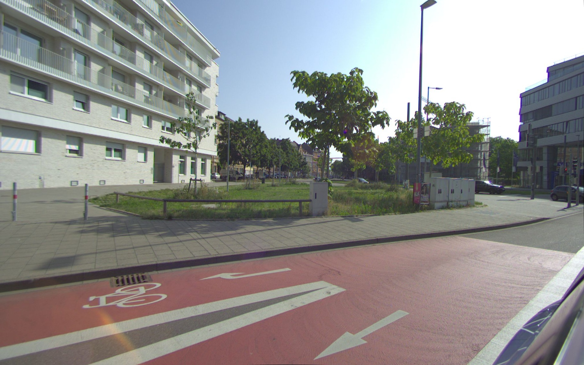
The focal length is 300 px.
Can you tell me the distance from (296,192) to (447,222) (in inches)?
559

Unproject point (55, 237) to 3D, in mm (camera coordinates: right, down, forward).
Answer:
(-4714, 1144, 6123)

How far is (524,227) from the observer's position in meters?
9.87

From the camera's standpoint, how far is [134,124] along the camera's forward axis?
26790 millimetres

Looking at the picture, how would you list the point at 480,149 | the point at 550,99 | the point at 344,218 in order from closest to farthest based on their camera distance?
the point at 344,218 → the point at 550,99 → the point at 480,149

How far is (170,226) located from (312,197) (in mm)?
4695

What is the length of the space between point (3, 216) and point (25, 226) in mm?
2073

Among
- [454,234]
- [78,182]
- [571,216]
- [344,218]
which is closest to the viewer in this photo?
[454,234]

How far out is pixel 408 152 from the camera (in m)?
28.4

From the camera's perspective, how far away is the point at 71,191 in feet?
59.1

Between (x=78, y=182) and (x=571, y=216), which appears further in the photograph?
(x=78, y=182)

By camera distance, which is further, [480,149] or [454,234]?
[480,149]

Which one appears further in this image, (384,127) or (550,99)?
(550,99)

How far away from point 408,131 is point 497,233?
10.5 meters

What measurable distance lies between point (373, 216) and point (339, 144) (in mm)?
3568

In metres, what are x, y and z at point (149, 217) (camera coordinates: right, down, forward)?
(-3.95, 1.07, 8.62)

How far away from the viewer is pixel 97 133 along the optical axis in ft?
74.2

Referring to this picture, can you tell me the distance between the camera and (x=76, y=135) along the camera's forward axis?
21.5 m

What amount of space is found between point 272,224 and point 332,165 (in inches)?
1746

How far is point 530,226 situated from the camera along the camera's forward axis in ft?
33.3

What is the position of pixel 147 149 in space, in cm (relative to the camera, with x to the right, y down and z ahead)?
(-1367, -273, 2936)

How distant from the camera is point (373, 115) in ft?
39.6

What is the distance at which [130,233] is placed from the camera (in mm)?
6735
